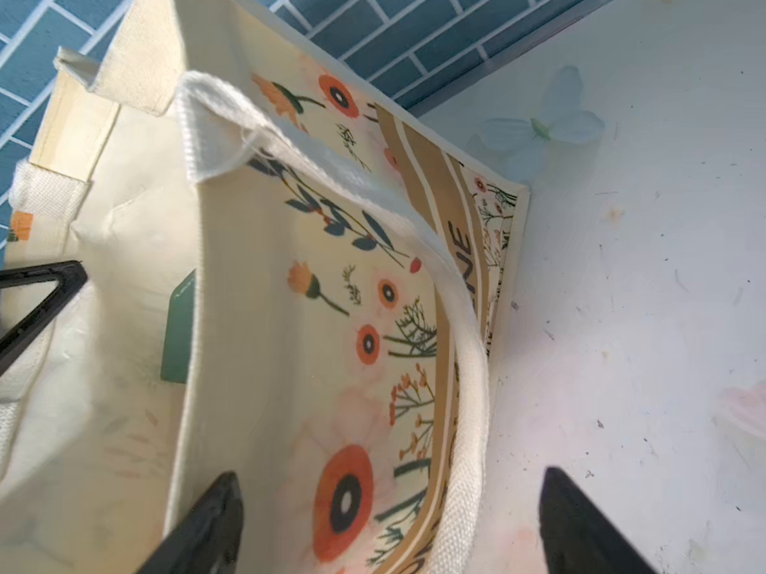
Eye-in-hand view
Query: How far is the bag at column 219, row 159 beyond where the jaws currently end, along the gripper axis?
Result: 4.5 centimeters
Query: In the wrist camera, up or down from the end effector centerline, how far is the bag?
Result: 5.4 centimeters up
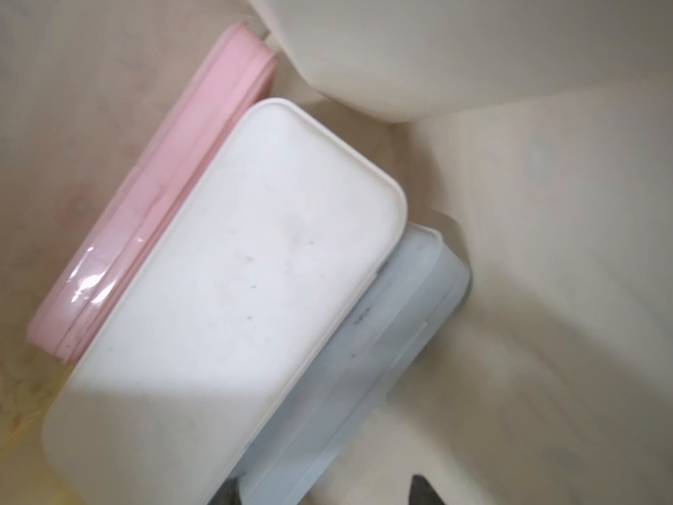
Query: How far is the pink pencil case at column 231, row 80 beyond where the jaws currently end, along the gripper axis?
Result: 11.7 centimeters
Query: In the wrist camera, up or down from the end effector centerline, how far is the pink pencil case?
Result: 10.0 centimeters up
